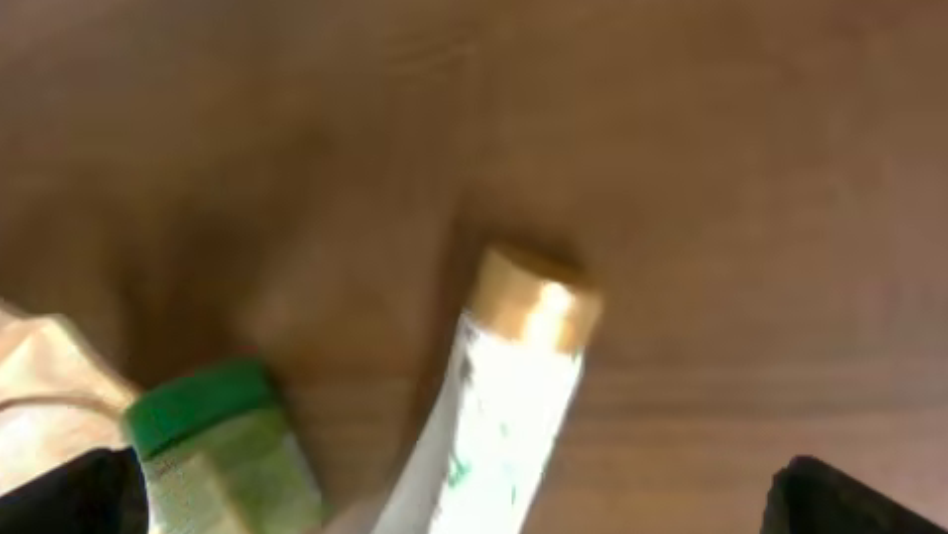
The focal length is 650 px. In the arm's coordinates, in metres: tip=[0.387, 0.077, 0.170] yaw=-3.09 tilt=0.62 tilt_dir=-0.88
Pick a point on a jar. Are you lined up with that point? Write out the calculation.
Jar: pixel (235, 493)
Where the gripper would land if lowered straight down: (620, 366)
Offset right in the image ≈ -0.142 m
Offset up in the image ≈ -0.051 m
Image right, in the arm's axes = (cos(yaw), sin(yaw)) = (cos(-3.09), sin(-3.09)) = (-0.999, -0.052)
Image up, in the arm's axes = (-sin(yaw), cos(yaw)) = (0.052, -0.999)
Move = offset right * image right + offset up * image up = -0.142 * (-0.999, -0.052) + (-0.051) * (0.052, -0.999) = (0.139, 0.058) m
New position = tip + move = (0.387, 0.077) + (0.139, 0.058) = (0.526, 0.135) m
Distance to move = sqrt(0.139^2 + 0.058^2) = 0.151 m
Lined up (within 0.02 m)? 0.151 >= 0.02, so no
